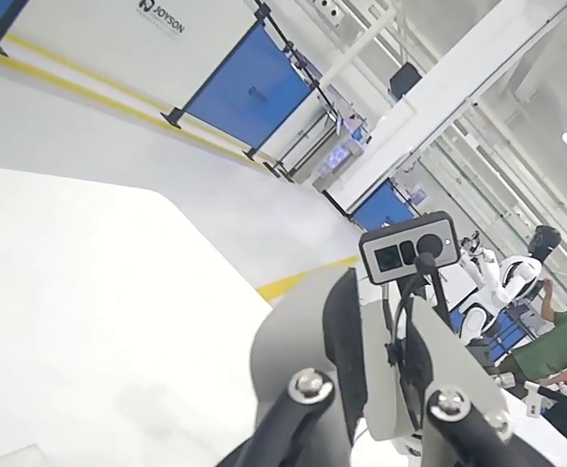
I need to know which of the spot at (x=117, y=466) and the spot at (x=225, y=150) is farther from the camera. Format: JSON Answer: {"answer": "spot at (x=225, y=150)"}
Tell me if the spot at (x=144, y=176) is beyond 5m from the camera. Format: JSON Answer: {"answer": false}
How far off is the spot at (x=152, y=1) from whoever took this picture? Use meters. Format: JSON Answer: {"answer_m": 2.61}
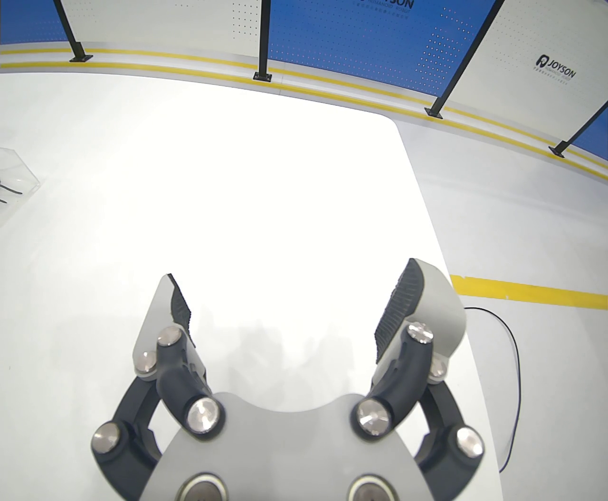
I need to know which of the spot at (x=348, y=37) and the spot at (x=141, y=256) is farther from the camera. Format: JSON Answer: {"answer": "spot at (x=348, y=37)"}
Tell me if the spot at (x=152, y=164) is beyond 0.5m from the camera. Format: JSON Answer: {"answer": false}
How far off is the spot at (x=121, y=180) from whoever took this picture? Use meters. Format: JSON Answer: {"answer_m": 0.25}
